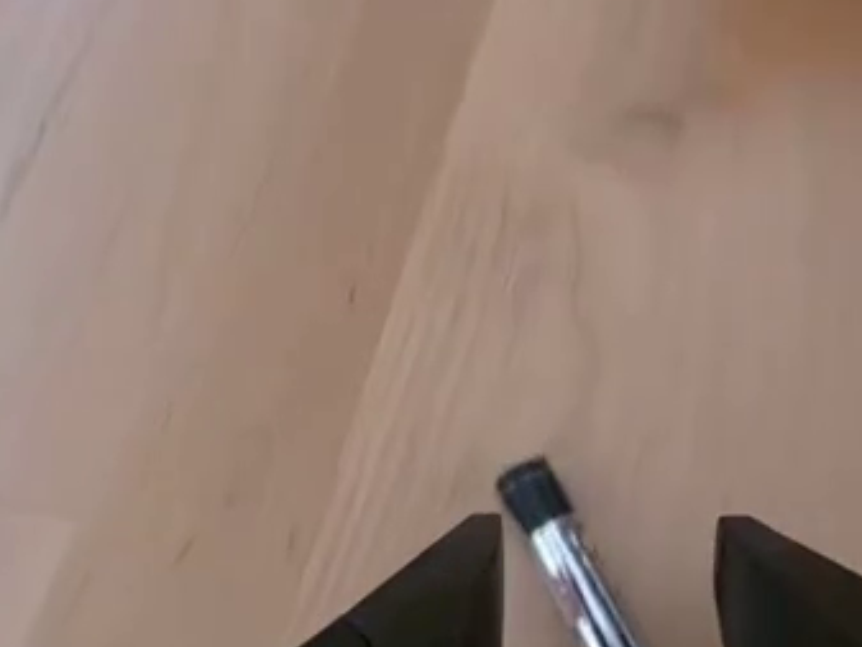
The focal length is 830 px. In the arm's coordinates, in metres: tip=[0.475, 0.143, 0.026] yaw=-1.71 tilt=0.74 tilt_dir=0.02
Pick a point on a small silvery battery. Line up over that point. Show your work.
Small silvery battery: pixel (584, 589)
Spot straight below the gripper: (635, 586)
Offset right in the image: about -0.009 m
Offset up in the image: about -0.001 m
Image right, in the arm's axes = (cos(yaw), sin(yaw)) = (cos(-1.71), sin(-1.71)) = (-0.139, -0.990)
Image up, in the arm's axes = (-sin(yaw), cos(yaw)) = (0.990, -0.139)
Move = offset right * image right + offset up * image up = -0.009 * (-0.139, -0.990) + (-0.001) * (0.990, -0.139) = (0.000, 0.009) m
Goal = tip + move = (0.475, 0.143) + (0.000, 0.009) = (0.475, 0.152) m
Distance to move = sqrt(0.000^2 + 0.009^2) = 0.009 m
Lined up to begin with (within 0.02 m)? 0.009 < 0.02, so yes
